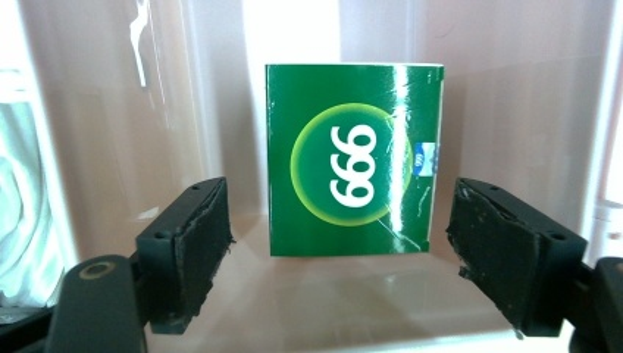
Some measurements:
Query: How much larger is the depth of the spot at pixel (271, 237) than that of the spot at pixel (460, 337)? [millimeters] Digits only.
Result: 39
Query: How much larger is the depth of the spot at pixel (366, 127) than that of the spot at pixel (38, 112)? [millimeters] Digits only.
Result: 53
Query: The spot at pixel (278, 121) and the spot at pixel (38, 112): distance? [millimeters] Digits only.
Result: 77
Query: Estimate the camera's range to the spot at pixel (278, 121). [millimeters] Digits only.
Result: 133
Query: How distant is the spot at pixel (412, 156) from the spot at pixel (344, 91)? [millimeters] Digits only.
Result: 41
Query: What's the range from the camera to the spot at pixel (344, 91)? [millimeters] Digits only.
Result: 132
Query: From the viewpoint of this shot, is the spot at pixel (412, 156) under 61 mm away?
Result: No.
